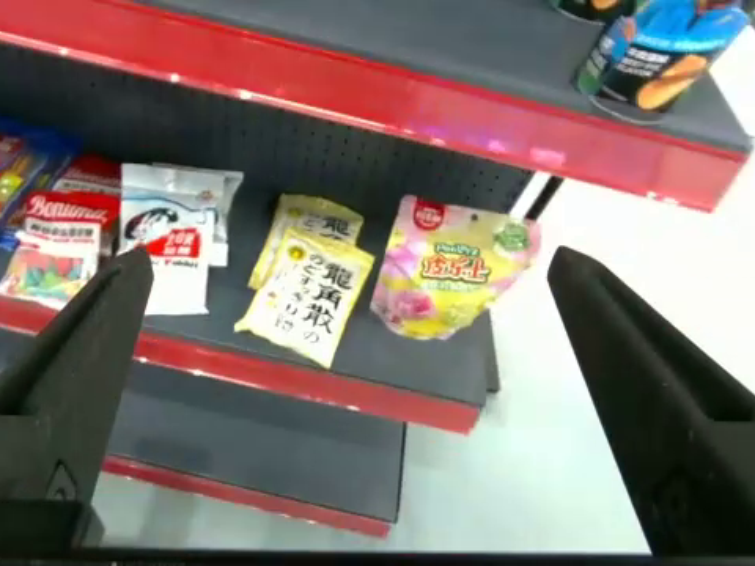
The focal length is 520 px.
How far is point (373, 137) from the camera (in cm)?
71.5
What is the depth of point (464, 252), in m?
0.594
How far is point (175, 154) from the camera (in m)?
0.796
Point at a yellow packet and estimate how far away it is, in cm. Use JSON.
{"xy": [298, 315], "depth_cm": 66.1}
